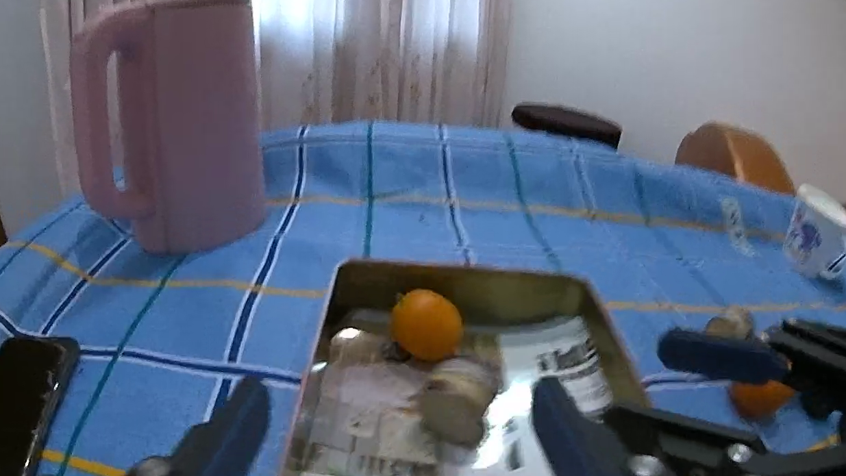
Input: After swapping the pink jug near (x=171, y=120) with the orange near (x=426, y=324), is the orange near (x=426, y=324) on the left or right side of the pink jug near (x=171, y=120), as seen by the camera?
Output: Left
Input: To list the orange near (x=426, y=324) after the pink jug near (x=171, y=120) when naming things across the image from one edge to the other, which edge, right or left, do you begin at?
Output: Left
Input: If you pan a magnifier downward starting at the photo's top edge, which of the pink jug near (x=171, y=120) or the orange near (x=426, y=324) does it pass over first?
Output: The pink jug
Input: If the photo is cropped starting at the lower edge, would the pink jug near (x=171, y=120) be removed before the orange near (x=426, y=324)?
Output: No
